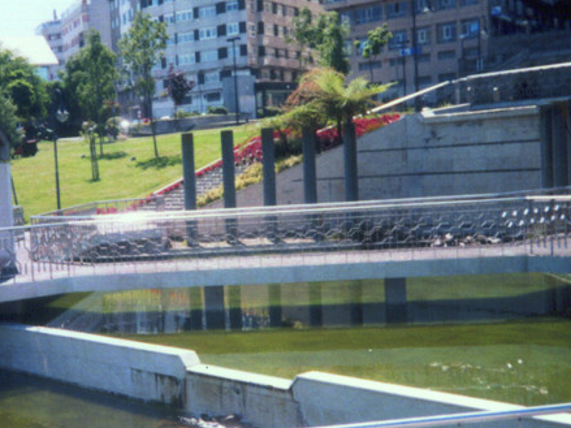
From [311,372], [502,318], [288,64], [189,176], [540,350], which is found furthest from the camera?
[288,64]

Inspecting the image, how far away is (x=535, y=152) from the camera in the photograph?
2515 centimetres

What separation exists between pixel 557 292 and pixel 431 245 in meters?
3.69

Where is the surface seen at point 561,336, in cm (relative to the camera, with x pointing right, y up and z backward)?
(503, -227, -1631)

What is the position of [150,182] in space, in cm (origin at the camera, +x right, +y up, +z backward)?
(-644, 149, -3956)

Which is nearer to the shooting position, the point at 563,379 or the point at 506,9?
the point at 563,379

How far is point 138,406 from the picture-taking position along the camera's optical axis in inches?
549

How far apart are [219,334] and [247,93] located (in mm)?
57423

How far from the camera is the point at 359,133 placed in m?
27.6

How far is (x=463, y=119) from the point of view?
84.3 ft

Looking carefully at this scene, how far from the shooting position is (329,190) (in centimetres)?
2772

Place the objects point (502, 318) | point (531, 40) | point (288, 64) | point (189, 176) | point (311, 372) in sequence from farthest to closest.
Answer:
1. point (288, 64)
2. point (531, 40)
3. point (189, 176)
4. point (502, 318)
5. point (311, 372)

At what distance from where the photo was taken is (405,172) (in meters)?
26.9

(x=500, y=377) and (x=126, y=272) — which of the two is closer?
(x=500, y=377)

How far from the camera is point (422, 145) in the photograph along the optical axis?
1045 inches

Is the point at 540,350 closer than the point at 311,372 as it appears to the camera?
No

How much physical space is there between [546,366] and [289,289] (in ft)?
29.4

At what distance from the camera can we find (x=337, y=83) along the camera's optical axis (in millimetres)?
24090

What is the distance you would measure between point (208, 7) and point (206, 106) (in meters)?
9.15

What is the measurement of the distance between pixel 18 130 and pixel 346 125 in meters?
22.3

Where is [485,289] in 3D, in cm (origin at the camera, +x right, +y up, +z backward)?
(470, -181, -2081)

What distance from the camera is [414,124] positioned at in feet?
87.4

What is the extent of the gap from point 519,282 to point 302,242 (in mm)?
5841
